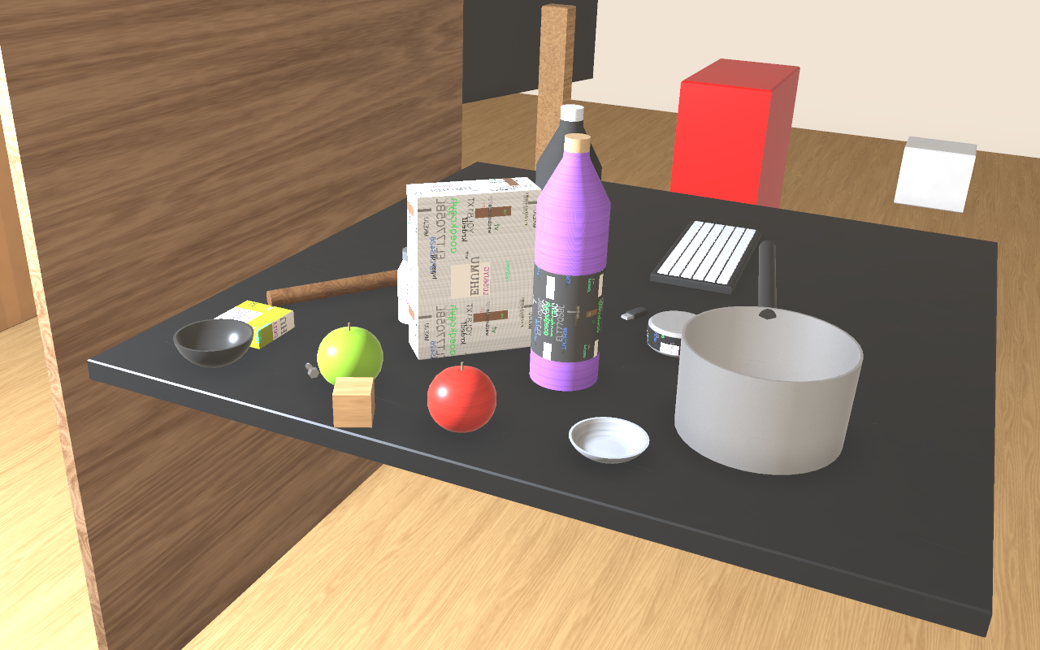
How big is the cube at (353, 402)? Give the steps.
Physical size ≈ 5.7 cm
Edges: (353, 377), (353, 426)
Size in the image = 426 − 377 = 49 px
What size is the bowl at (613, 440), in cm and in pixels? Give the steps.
Physical size ≈ 8.7 cm
Edges: (570, 440), (648, 440)
Size in the image = 648 − 570 = 78 px
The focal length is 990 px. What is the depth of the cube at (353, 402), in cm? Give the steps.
Distance = focal length × physical size / size in the image = 990 × 5.7 / 49 = 115.2 cm
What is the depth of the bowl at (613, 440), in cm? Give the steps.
Distance = focal length × physical size / size in the image = 990 × 8.7 / 78 = 110.4 cm
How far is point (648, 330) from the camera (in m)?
1.35
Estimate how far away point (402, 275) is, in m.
1.37
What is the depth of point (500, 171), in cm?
213.2
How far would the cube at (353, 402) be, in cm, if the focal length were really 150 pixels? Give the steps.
Distance = focal length × physical size / size in the image = 150 × 5.7 / 49 = 17.4 cm
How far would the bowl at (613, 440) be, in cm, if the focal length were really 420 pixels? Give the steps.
Distance = focal length × physical size / size in the image = 420 × 8.7 / 78 = 46.8 cm
